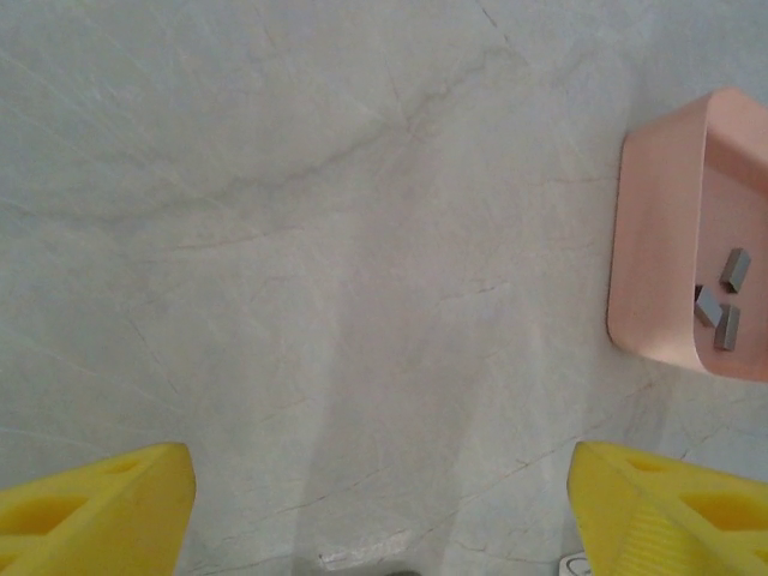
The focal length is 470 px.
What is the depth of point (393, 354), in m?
0.174
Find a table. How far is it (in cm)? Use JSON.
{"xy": [299, 239], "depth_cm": 15.7}
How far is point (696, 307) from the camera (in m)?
0.266
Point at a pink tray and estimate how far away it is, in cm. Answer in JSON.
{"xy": [660, 239], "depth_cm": 21.1}
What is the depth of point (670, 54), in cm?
26.5
